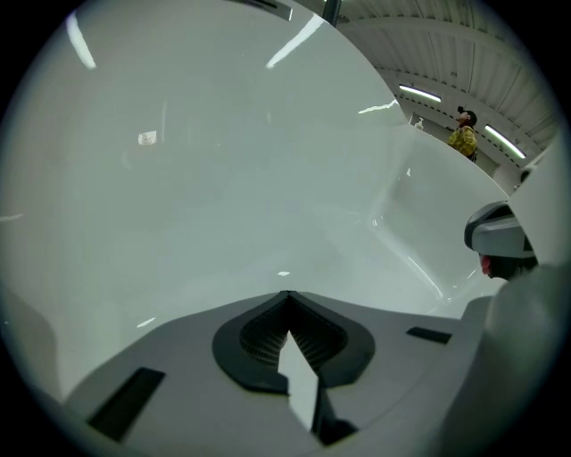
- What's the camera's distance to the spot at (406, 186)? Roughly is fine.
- Around 418 millimetres.
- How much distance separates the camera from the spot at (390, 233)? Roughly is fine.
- I'd say 468 millimetres.
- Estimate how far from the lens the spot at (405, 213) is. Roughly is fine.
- Looks like 431 millimetres.
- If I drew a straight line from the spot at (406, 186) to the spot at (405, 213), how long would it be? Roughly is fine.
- Looks like 107 millimetres.
